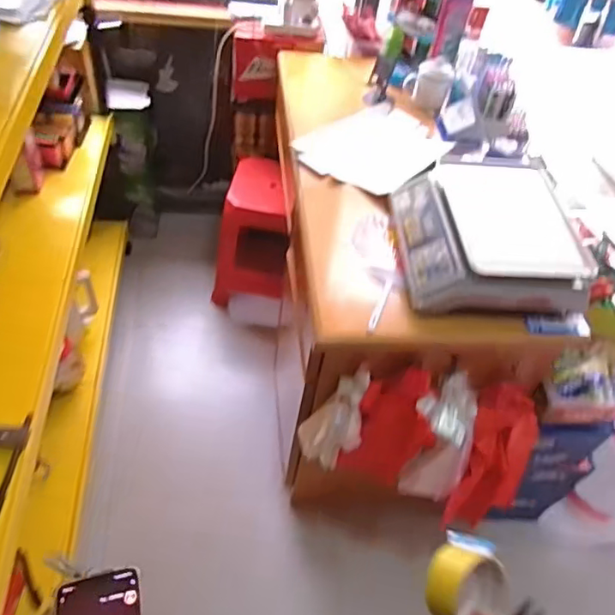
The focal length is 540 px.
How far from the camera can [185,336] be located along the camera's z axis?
206.1cm

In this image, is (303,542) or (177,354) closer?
(303,542)

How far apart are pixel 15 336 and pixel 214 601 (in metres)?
0.896

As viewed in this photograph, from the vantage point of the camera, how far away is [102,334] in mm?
1750

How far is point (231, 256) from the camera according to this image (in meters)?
1.923

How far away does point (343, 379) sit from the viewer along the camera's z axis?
1080 mm

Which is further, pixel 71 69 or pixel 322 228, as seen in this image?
pixel 71 69

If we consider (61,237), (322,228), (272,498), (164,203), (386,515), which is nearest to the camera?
(322,228)

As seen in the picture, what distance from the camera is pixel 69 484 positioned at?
1.404 meters

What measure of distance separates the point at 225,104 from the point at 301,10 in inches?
26.42

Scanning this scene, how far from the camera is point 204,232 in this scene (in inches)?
104.19

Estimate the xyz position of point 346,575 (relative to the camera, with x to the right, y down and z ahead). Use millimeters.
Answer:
(103, 718, 1475)

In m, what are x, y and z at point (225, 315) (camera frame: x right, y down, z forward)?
(-0.316, 0.029, 2.085)

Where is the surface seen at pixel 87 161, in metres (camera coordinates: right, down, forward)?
(-0.640, -0.425, 1.574)

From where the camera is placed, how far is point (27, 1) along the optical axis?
44.15 inches

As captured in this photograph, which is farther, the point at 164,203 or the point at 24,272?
the point at 164,203

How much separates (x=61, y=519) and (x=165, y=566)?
337mm

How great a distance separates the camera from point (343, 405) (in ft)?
3.581

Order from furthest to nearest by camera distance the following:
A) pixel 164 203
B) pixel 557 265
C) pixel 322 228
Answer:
pixel 164 203
pixel 322 228
pixel 557 265

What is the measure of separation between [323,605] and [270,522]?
0.314 meters

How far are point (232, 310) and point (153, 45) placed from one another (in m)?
1.131

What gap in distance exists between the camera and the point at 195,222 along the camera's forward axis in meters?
2.604

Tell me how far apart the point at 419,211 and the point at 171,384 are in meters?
1.241
